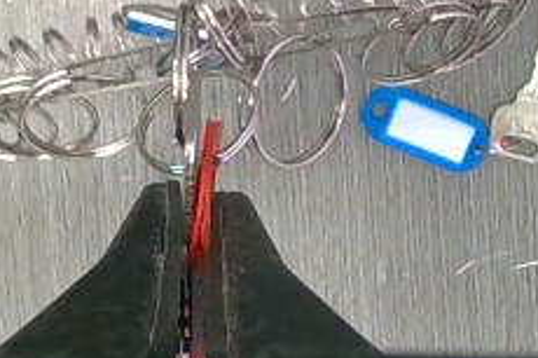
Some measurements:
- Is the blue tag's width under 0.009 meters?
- Nope.
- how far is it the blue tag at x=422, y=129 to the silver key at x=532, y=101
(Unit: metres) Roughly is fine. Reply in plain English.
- Around 0.04 meters, point to point.
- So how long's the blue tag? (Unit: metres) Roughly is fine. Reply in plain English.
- That's around 0.05 meters.
